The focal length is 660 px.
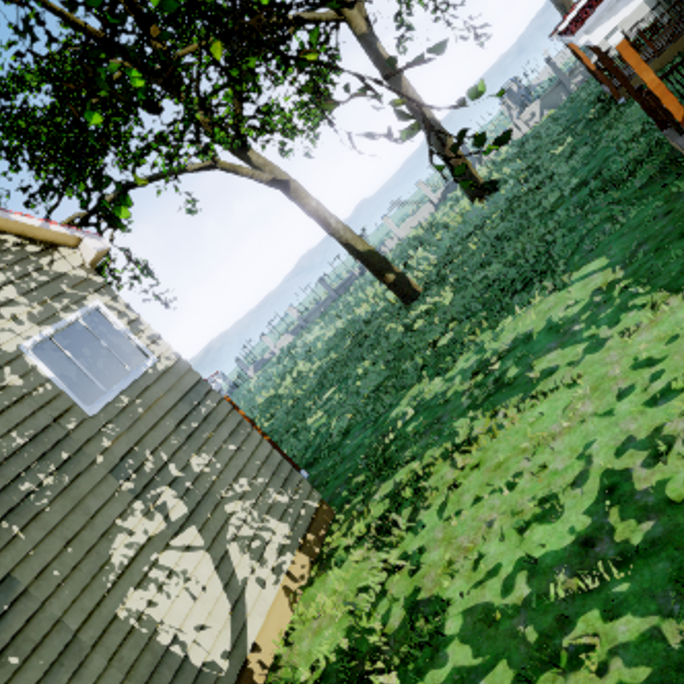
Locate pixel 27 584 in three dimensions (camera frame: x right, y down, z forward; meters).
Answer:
(-3.50, 2.70, 6.86)

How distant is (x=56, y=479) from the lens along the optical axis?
7.94 meters

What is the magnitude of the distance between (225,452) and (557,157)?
60.8 ft

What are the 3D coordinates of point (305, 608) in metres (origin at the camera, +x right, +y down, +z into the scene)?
(-0.55, 3.85, 9.23)

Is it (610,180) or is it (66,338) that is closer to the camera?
(66,338)

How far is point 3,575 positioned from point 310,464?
9626 millimetres

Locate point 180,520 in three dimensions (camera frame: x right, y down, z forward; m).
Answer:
(-2.31, 2.53, 8.96)

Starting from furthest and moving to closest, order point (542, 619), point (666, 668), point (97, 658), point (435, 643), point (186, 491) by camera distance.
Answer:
point (186, 491)
point (97, 658)
point (435, 643)
point (542, 619)
point (666, 668)

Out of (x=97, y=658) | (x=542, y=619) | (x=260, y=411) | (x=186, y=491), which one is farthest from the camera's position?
(x=260, y=411)

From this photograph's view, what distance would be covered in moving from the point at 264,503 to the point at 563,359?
500cm

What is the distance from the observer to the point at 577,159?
2086cm

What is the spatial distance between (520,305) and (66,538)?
924 centimetres

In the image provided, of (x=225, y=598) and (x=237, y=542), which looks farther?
(x=237, y=542)

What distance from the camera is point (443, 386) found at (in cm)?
1285

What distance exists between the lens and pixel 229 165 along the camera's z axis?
22.2 m

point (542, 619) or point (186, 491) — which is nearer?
point (542, 619)

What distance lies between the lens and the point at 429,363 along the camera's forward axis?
14.8m

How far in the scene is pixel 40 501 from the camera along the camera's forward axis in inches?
298

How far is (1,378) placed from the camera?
827cm

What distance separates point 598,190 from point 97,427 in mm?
12539

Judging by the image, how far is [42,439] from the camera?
8144mm

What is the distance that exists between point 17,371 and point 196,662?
14.6 ft

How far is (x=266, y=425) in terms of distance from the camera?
26.5 m
